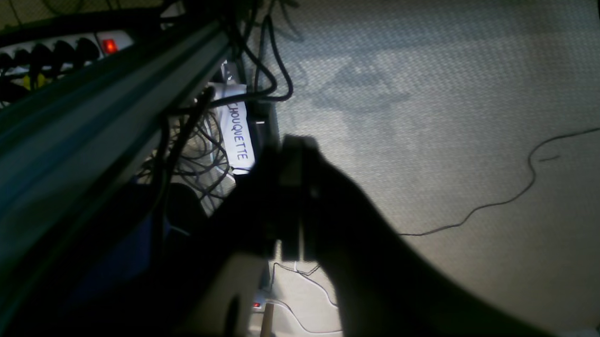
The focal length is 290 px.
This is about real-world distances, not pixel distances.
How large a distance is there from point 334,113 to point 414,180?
7.08 inches

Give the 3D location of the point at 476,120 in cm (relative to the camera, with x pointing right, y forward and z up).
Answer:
(25.7, 43.0, 7.0)

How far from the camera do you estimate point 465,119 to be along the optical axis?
42.9 centimetres

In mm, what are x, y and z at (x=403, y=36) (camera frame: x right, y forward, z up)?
(131, 375, 168)

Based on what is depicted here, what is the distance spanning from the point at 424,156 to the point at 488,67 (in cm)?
14.5

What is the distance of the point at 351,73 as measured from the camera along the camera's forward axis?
0.40m

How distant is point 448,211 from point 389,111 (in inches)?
8.91

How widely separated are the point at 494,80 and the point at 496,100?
1.22 inches

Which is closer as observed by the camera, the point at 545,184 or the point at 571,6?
the point at 571,6

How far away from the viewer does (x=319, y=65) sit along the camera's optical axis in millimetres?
392

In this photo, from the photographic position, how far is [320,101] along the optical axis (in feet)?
1.36

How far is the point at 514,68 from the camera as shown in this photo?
393 millimetres

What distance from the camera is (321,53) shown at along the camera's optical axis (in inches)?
15.16

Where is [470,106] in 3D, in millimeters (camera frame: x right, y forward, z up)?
(242, 419, 88)

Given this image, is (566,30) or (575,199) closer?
(566,30)

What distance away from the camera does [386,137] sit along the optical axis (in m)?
0.44

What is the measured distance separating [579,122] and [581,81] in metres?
0.07

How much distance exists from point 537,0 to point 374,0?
0.646 ft

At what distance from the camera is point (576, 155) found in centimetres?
45.6

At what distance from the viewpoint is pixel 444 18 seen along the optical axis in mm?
365

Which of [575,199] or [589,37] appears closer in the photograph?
[589,37]
